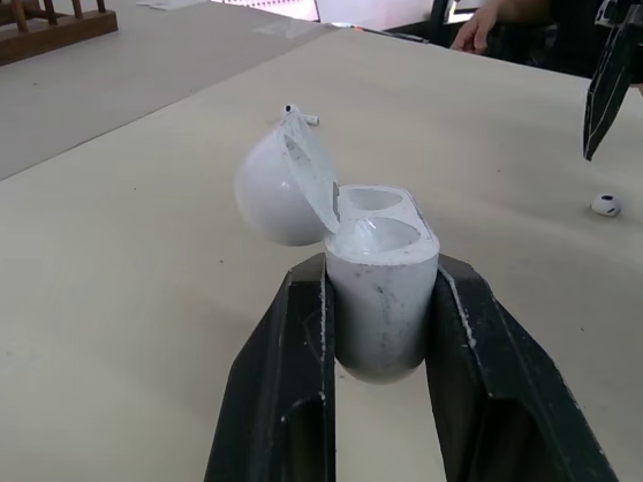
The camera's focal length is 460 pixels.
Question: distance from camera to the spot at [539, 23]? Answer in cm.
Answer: 92.1cm

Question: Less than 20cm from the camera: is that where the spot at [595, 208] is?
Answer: No

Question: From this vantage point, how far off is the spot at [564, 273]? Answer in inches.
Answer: 8.8in

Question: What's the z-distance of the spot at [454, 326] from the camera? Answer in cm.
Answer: 6.9cm

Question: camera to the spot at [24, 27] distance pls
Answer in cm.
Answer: 41.6cm

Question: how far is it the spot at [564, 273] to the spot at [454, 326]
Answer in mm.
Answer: 187mm

